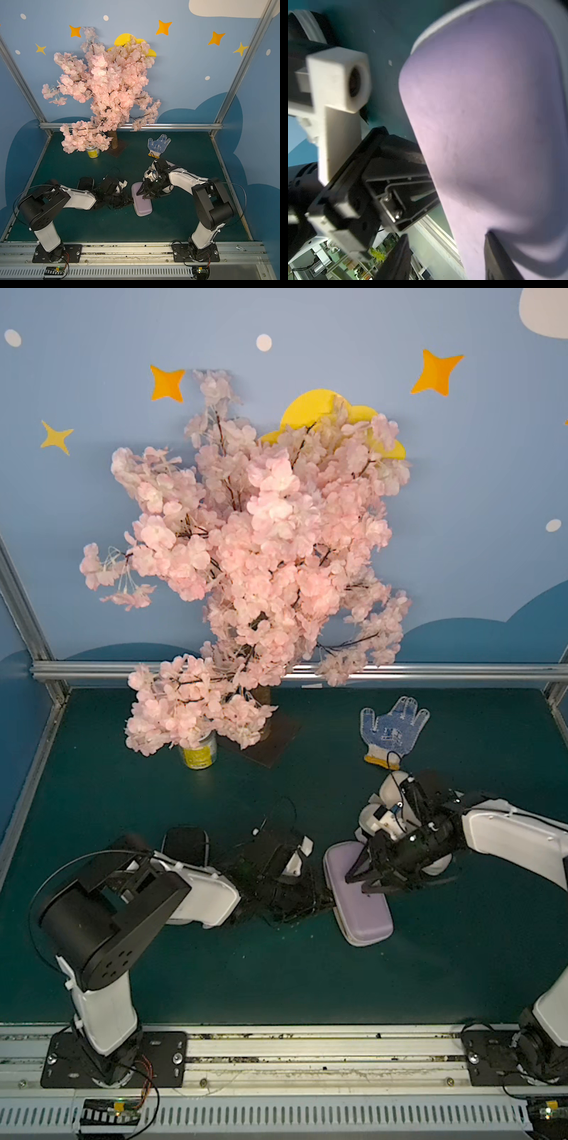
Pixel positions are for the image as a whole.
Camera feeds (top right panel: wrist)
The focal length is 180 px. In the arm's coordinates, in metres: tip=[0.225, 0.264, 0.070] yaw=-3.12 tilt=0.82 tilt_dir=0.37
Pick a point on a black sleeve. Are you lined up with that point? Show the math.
Black sleeve: pixel (301, 24)
Spot straight below the gripper: (464, 224)
Error right in the picture ≈ -0.283 m
Error up in the picture ≈ 0.065 m
Picture right, in the arm's axes = (cos(yaw), sin(yaw)) = (cos(-3.12), sin(-3.12)) = (-1.000, -0.022)
Picture up, in the arm's axes = (-sin(yaw), cos(yaw)) = (0.022, -1.000)
Move = error right × picture right + error up × picture up = -0.283 × (-1.000, -0.022) + 0.065 × (0.022, -1.000) = (0.284, -0.059) m
Goal = tip + move = (0.225, 0.264) + (0.284, -0.059) = (0.509, 0.205) m
Length of the move = √(0.284² + (-0.059)²) = 0.290 m
Lined up (within 0.02 m)? 0.290 ≥ 0.02, so no
